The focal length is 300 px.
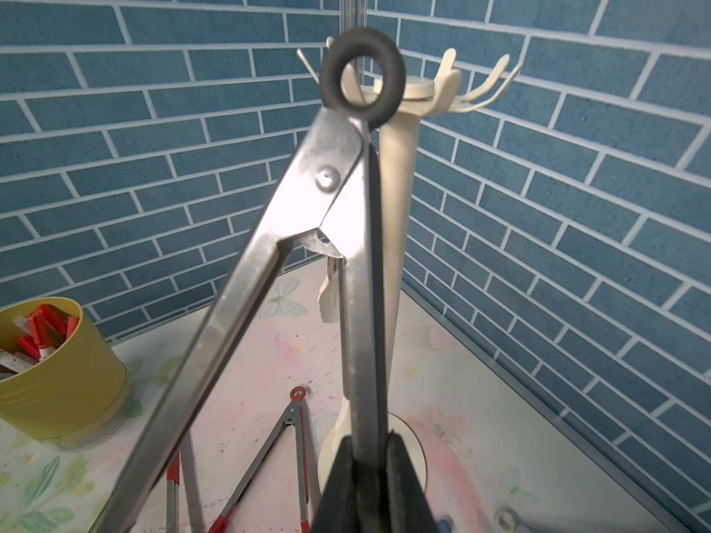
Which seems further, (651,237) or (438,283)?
(438,283)

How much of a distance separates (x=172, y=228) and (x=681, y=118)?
672mm

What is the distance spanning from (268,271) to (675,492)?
0.586 m

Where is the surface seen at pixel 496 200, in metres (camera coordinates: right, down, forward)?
(0.210, -0.090, 0.441)

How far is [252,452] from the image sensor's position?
40.2 cm

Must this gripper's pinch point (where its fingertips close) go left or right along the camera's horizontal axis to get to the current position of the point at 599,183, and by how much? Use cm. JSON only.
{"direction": "right", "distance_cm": 27.1}

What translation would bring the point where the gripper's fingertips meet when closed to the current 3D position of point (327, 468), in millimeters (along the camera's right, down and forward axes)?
(-40, 193, 292)

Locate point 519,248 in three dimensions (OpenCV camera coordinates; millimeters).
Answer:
(242, -25, 436)

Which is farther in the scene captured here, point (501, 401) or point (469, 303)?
point (469, 303)

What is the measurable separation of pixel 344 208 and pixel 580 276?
42.3 centimetres

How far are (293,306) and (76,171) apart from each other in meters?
0.368

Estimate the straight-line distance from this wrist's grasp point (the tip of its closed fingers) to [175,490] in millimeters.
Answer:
388

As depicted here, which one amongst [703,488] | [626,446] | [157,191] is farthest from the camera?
[157,191]

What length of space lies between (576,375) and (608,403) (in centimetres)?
4.6

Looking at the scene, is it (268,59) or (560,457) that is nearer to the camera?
(560,457)

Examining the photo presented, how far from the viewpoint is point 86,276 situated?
0.494 m

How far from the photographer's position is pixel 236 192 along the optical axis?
22.50 inches

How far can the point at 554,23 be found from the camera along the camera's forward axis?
0.320 m

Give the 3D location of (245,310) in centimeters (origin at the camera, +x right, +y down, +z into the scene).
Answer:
(-2.8, 1.1, 7.9)

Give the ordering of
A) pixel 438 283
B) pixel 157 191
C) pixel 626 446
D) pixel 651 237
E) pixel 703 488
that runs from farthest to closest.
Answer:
pixel 438 283
pixel 157 191
pixel 626 446
pixel 703 488
pixel 651 237

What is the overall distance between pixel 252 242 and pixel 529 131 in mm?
413

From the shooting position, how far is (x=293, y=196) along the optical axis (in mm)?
76

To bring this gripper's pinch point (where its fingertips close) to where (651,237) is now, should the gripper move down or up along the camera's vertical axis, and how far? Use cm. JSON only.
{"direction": "up", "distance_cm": 8.2}

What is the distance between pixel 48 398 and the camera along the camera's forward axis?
0.331 m

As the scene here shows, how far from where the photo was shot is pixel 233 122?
511mm

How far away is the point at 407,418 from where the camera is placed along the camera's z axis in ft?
1.448

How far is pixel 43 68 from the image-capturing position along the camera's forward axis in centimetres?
36.6
